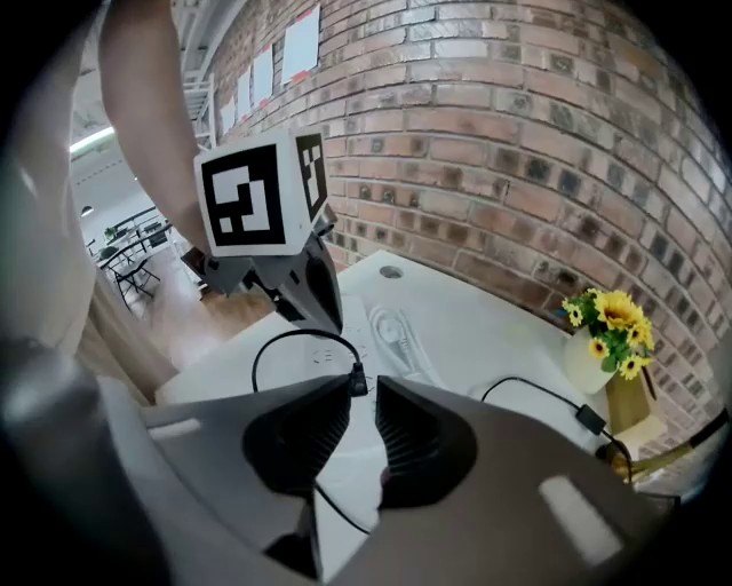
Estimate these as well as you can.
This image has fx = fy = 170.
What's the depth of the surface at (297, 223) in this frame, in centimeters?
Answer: roughly 8cm
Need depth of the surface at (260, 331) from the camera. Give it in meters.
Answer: roughly 0.26m
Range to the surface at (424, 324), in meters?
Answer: roughly 0.29m
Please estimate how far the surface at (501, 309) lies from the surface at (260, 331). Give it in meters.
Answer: roughly 0.49m
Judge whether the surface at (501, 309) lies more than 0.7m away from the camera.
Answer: nope
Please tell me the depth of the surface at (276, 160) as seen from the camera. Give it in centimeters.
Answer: roughly 6cm
